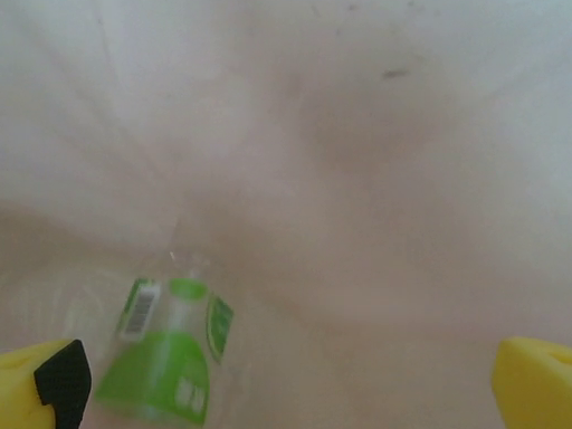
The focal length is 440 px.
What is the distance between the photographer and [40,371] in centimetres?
7.9

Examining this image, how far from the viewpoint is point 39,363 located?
80 mm

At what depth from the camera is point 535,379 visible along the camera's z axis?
0.080m

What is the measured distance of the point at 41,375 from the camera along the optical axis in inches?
3.12

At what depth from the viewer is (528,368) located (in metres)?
0.081

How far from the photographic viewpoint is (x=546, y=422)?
77 mm

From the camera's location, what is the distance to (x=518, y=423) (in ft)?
0.283

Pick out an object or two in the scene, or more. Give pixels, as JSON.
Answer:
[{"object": "bin", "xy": [371, 152]}, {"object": "green-label bottle", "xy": [164, 360]}]
